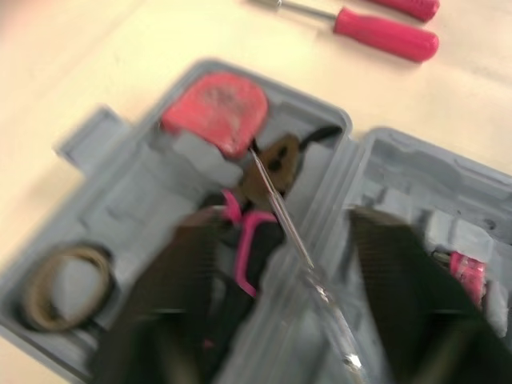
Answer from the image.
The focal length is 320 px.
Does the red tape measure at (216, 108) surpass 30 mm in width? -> yes
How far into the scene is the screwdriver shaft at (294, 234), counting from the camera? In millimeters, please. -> around 167 mm
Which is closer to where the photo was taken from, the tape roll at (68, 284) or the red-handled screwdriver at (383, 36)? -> the tape roll
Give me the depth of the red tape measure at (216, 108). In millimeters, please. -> around 199 mm
